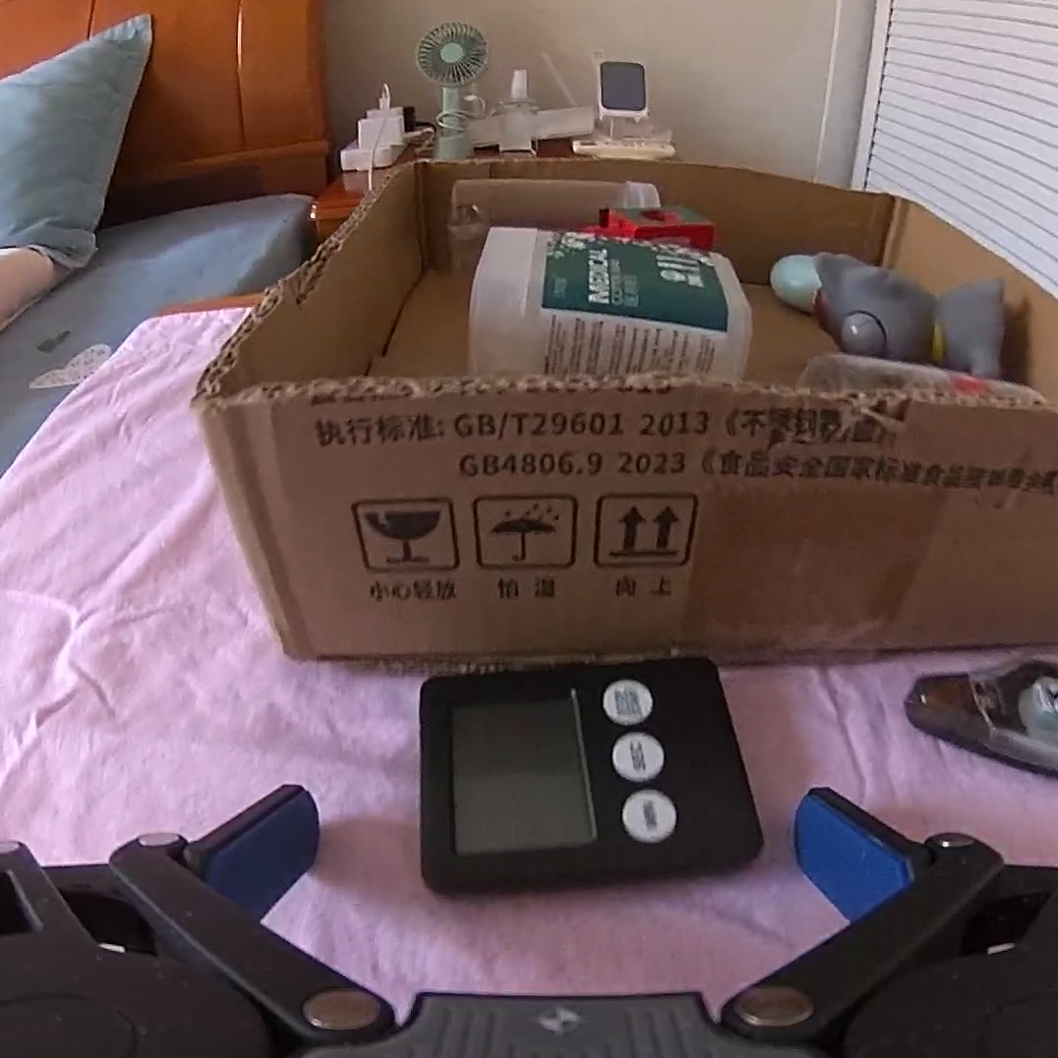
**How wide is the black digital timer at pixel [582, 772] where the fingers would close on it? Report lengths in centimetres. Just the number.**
6.7

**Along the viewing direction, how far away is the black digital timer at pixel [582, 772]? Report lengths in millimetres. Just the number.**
149

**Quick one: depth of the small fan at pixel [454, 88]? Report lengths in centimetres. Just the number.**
79.5

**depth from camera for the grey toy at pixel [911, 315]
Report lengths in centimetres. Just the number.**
21.8

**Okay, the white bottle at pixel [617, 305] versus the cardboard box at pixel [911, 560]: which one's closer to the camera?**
cardboard box

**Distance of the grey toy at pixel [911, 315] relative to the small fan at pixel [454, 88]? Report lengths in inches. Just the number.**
34.7

